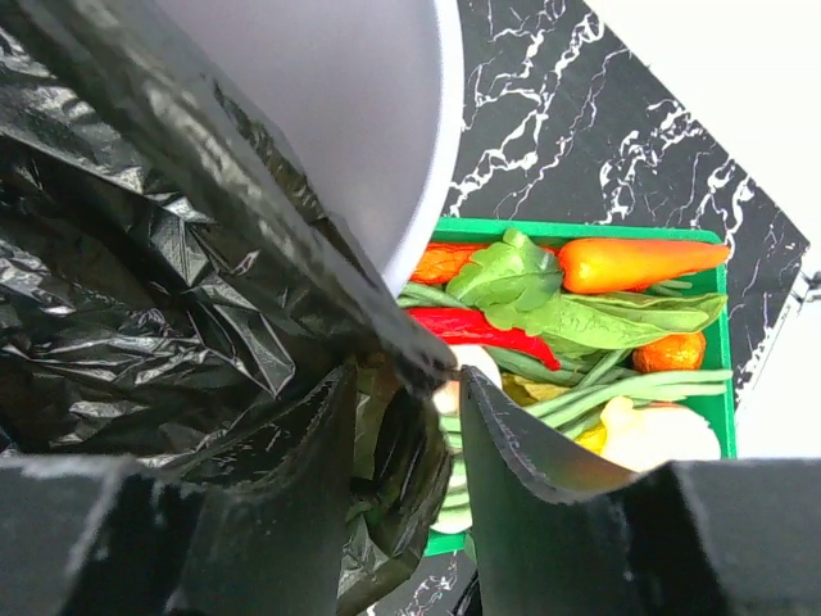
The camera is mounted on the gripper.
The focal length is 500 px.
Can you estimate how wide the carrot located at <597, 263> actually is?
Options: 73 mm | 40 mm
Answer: 40 mm
